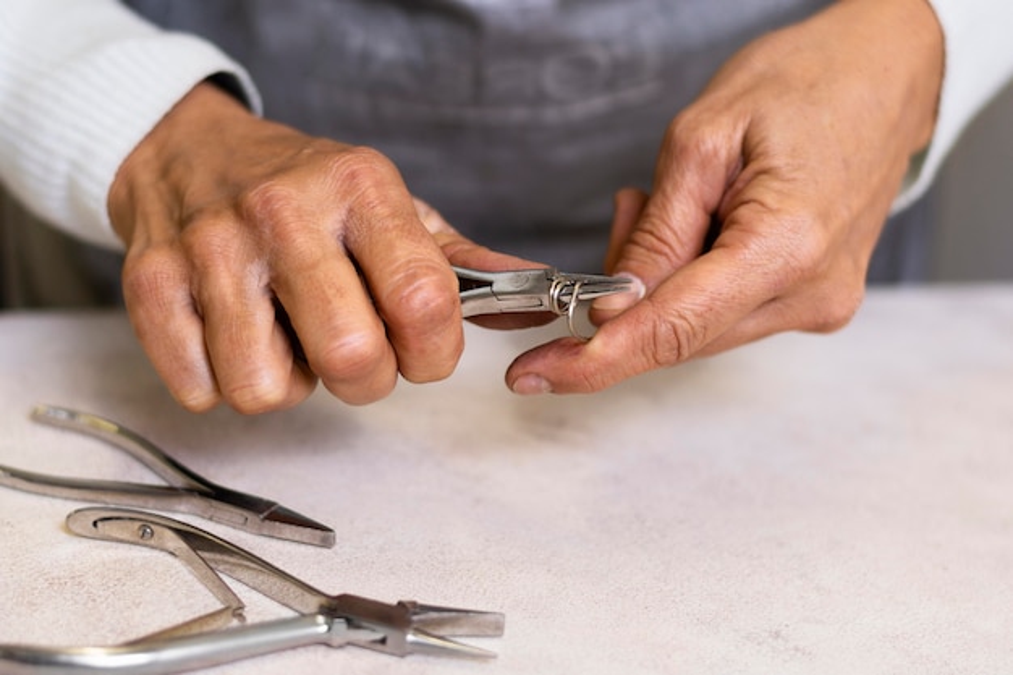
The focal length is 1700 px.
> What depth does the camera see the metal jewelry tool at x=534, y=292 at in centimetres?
Around 41.9 cm
